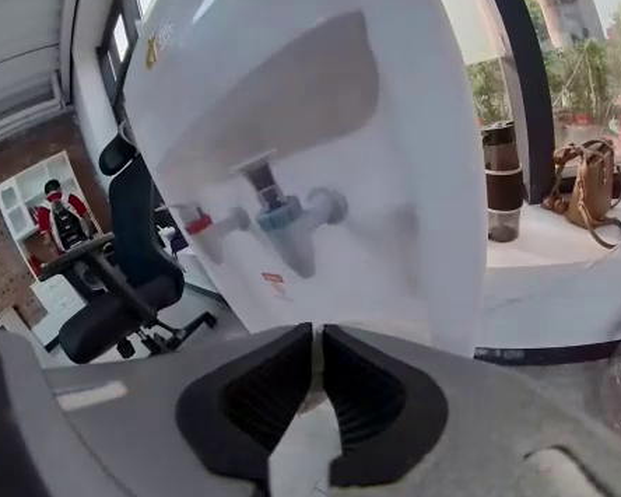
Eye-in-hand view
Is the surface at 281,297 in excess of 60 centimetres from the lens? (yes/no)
no
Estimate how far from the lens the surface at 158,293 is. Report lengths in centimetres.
roughly 77.4 centimetres
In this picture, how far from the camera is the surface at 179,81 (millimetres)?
roughly 96 millimetres
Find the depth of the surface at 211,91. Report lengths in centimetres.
roughly 9.3 centimetres
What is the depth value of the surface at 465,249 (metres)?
roughly 0.079 metres
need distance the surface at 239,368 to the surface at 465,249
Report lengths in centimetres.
roughly 9.8 centimetres
